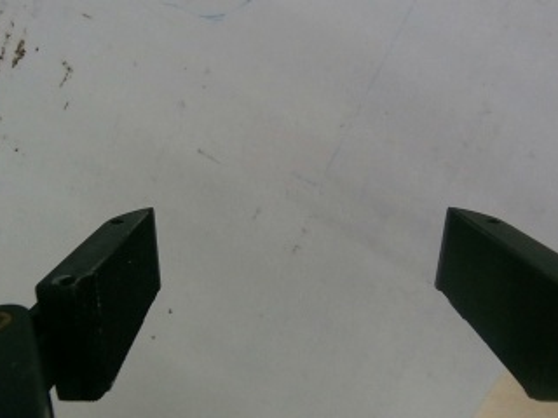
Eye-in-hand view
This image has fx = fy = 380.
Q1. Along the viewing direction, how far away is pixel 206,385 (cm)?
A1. Around 20.5 centimetres.

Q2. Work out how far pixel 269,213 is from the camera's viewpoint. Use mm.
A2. Maybe 197 millimetres.

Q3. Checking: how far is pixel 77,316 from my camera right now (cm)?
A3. Its depth is about 6.5 centimetres.

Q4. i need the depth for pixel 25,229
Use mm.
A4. 217 millimetres or so.

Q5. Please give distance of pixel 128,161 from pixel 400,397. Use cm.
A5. I get 18.9 centimetres.

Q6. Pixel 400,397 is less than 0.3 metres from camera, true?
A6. Yes.

